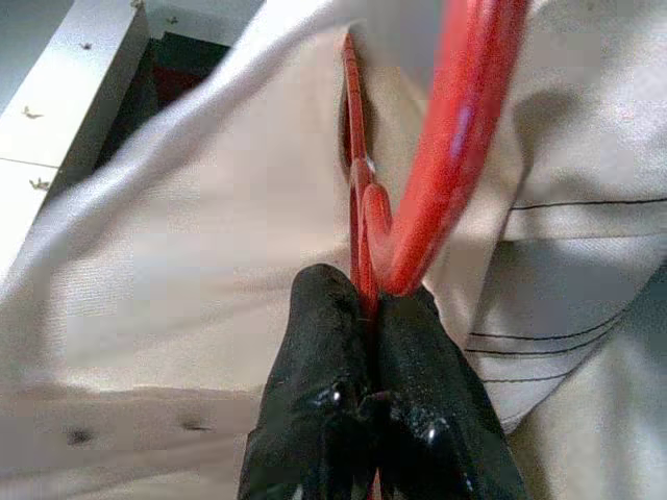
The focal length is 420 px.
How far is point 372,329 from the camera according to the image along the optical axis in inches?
2.93

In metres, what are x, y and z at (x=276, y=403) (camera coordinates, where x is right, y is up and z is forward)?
(-0.008, -0.022, 0.061)

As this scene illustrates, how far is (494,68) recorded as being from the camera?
0.047 metres

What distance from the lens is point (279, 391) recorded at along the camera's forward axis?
6.3 cm

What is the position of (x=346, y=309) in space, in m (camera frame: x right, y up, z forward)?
(0.003, -0.010, 0.072)

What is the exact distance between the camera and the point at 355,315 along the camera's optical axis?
73 mm

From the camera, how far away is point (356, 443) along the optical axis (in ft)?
0.202

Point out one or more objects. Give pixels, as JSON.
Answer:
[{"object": "hanger", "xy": [459, 136]}]

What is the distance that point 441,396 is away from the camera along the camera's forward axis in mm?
60

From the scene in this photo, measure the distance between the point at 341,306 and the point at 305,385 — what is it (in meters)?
0.018

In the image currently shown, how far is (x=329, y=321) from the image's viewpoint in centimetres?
6.8

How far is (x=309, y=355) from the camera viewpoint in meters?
0.062
